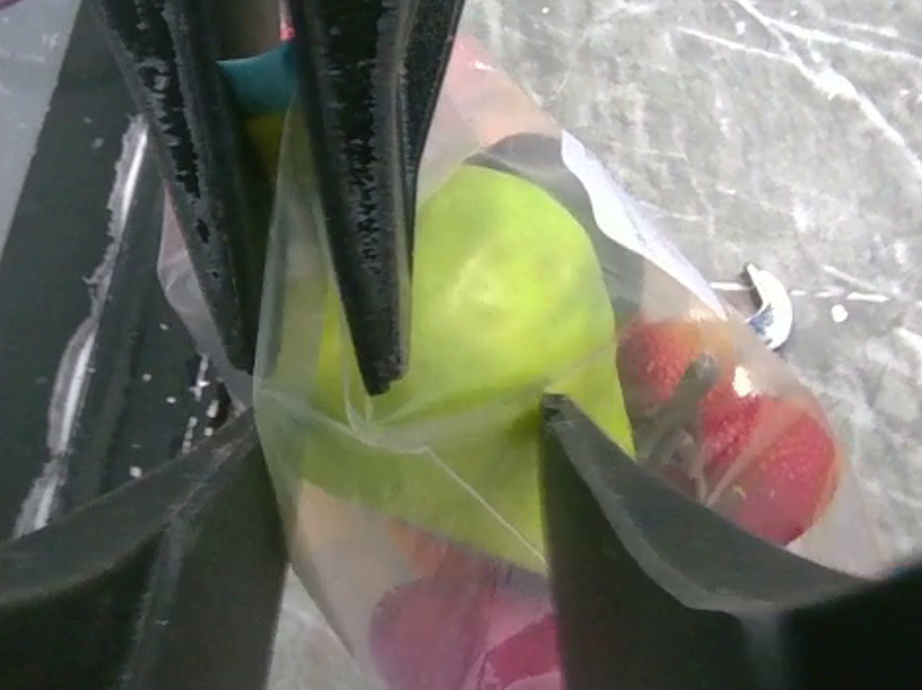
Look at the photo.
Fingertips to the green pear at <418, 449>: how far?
1 in away.
